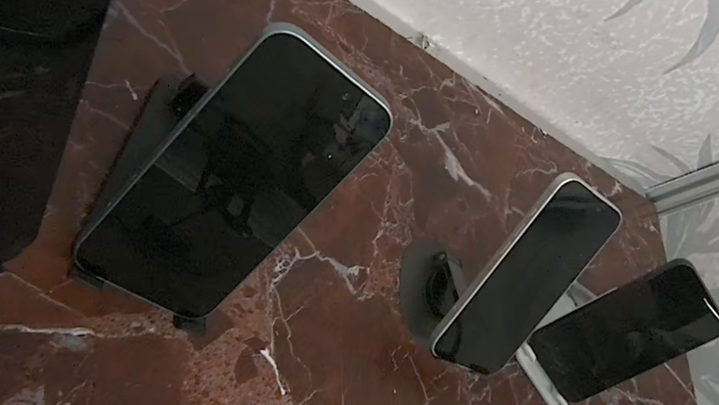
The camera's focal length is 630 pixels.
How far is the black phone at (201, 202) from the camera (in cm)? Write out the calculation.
Real span ≈ 14.6 cm
Opposite edges: (117, 286), (340, 65)
Apparent span = √((340 − 117)² + (286 − 65)²) = 314 px
Depth = focal length × real span ÷ apparent span = 630 × 14.6 ÷ 314 = 29.3 cm
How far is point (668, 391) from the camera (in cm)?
72.2
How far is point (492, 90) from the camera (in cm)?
69.5
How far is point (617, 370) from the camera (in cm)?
52.0
